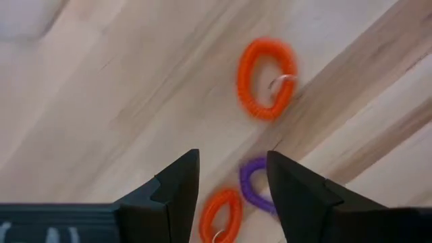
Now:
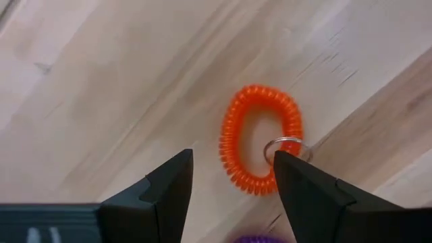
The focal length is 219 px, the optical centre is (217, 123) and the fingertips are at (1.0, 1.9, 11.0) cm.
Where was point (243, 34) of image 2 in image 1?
[250, 4]
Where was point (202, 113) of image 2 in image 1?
[221, 63]
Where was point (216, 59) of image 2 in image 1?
[230, 23]
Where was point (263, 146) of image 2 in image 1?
[268, 84]
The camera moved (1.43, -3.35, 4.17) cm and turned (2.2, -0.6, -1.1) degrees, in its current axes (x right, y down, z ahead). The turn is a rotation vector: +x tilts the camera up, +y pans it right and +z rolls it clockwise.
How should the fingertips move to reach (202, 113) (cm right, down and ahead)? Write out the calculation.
Match in image 1: (221, 63)
Lens distortion: small
Without the rotation = (221, 63) rotated by (-2.2, 0.6, 1.1) degrees = (224, 72)
Shift in y = 72 - 113 = -41 px
Pixels from centre = 72 - 123 = -51 px
Depth = (focal length * move down - pixels from centre * move ahead) / shift = (219 * (-3.35) - (-51) * 4.17) / (-41) = (-733.65 - (-212.67)) / (-41) = -520.98 / (-41) = 12.7 cm
Right of the camera = (x - centre x) * depth / focal length = (202 - 217) * 12.7 / 219 = -0.9 cm
Down from the camera = (y - centre y) * depth / focal length = (113 - 123) * 12.7 / 219 = -0.6 cm
Offset = (right, down, depth) - fingertips = (-0.9, -0.6, 12.7) - (1.0, 1.9, 11.0) = (-1.9, -2.5, 1.7) cm
Would the fingertips close on that exact spot? no
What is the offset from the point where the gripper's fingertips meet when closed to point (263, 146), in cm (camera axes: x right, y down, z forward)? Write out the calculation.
Match in image 1: (268, 84)
Lens distortion: small
Without the rotation = (268, 84) rotated by (-2.2, 0.6, 1.1) degrees = (271, 94)
Shift in y = 94 - 146 = -52 px
Pixels from centre = 94 - 123 = -29 px
Depth = (focal length * move down - pixels from centre * move ahead) / shift = (219 * (-3.35) - (-29) * 4.17) / (-52) = (-733.65 - (-120.93)) / (-52) = -612.72 / (-52) = 11.8 cm
Right of the camera = (x - centre x) * depth / focal length = (263 - 217) * 11.8 / 219 = 2.5 cm
Down from the camera = (y - centre y) * depth / focal length = (146 - 123) * 11.8 / 219 = 1.2 cm
Offset = (right, down, depth) - fingertips = (2.5, 1.2, 11.8) - (1.0, 1.9, 11.0) = (1.5, -0.7, 0.8) cm
Would the fingertips close on that exact spot? maybe
